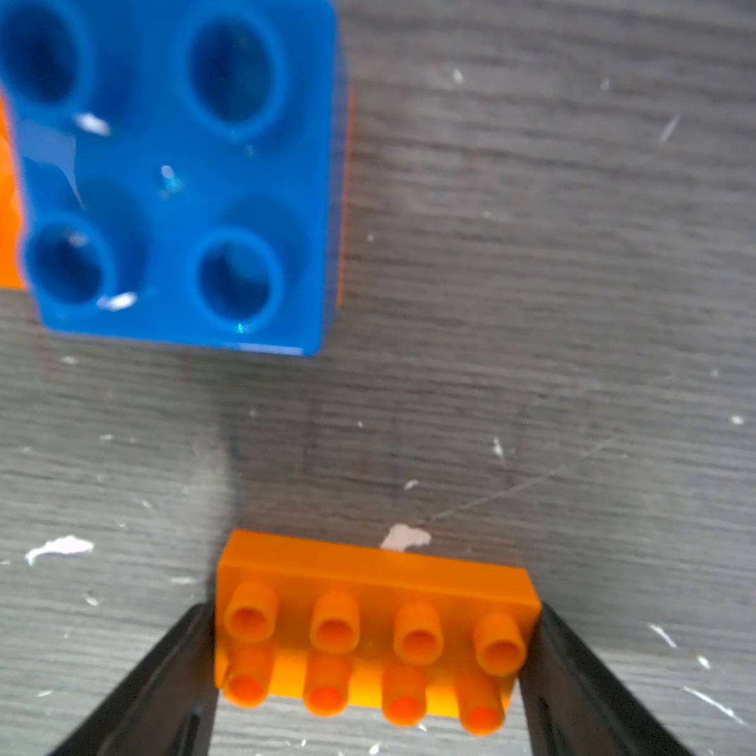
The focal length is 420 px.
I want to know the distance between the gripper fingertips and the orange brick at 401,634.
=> Approx. 0.017 meters.
